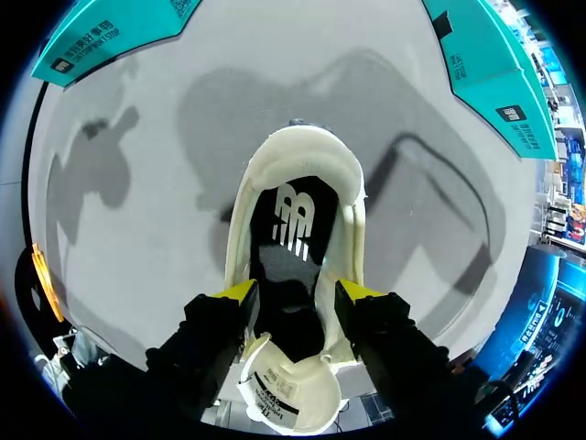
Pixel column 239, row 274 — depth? 0.107 meters.
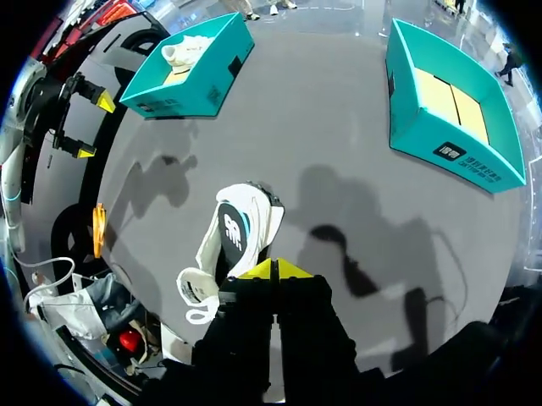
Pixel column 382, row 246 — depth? 0.270 meters.
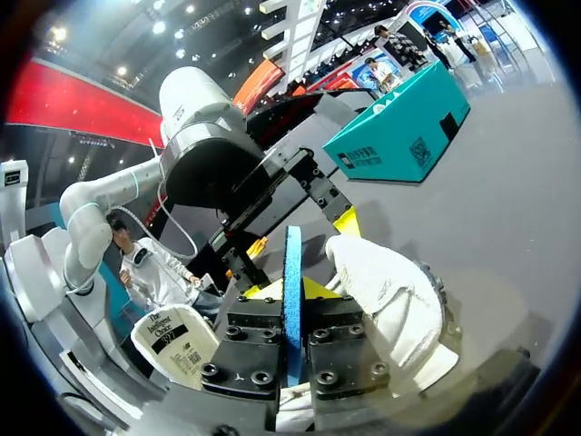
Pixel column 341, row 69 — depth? 5.621 meters.
